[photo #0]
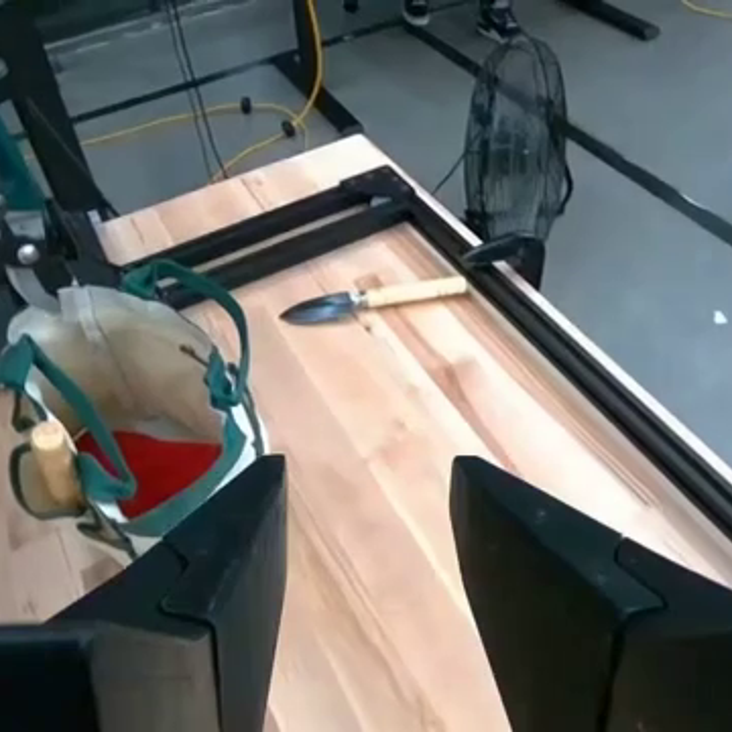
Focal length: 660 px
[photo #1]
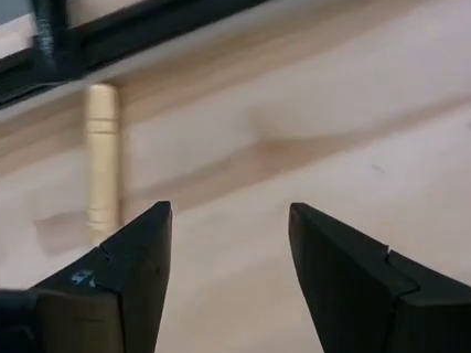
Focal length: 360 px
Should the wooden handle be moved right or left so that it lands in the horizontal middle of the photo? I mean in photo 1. Right
